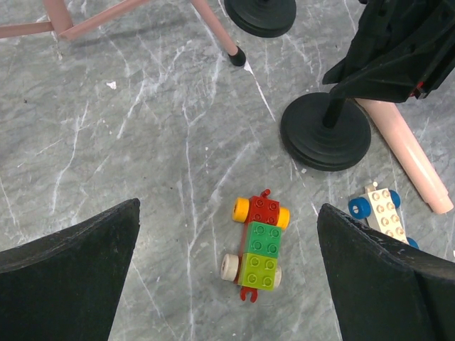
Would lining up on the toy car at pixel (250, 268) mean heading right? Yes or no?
yes
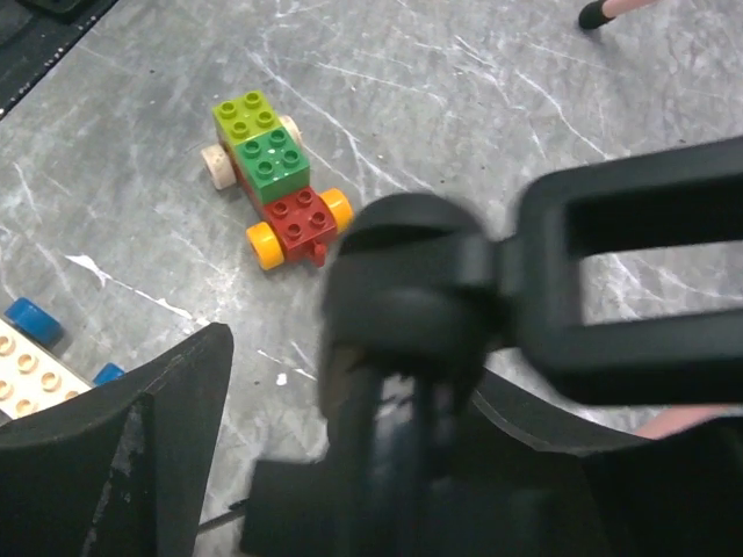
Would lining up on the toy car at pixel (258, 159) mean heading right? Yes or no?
no
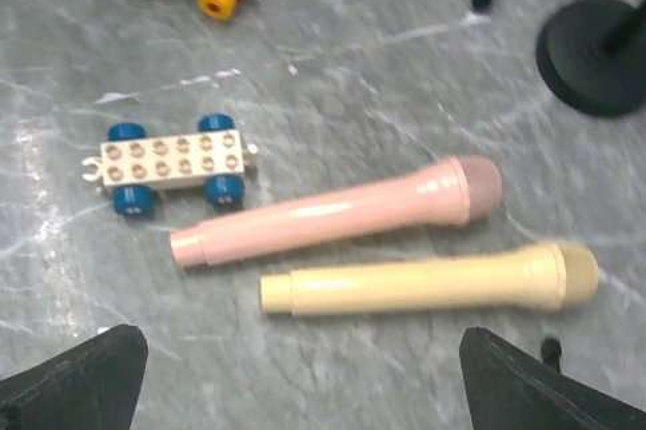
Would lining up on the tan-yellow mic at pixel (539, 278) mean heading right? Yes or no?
yes
